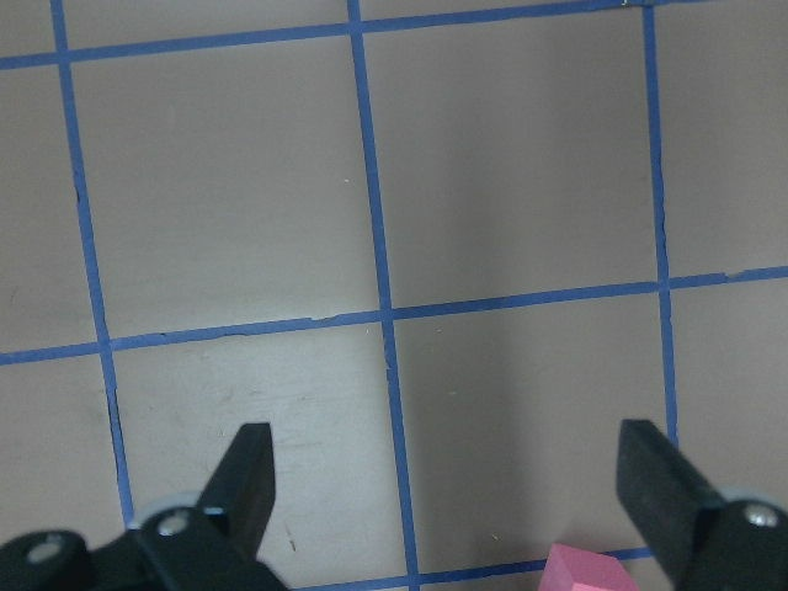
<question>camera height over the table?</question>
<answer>48.6 cm.</answer>
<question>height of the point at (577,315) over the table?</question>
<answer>0.0 cm.</answer>
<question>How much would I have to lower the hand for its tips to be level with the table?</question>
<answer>33.1 cm.</answer>
